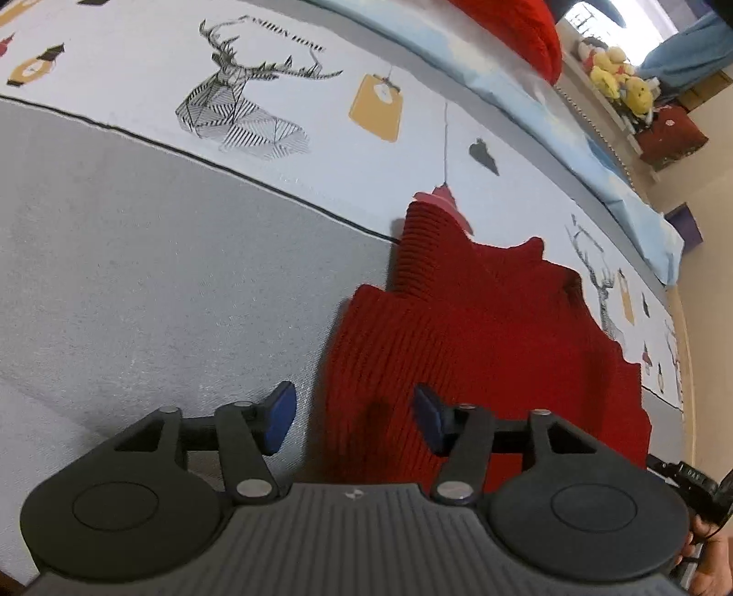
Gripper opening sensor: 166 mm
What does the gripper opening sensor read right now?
The gripper opening sensor reads 166 mm.
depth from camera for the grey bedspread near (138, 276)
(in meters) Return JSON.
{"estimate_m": 0.187}
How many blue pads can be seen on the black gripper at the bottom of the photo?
There are two blue pads on the gripper.
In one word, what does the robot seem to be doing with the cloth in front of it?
Folding
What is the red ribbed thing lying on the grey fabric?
It looks like a knitted piece of clothing, such as a sweater.
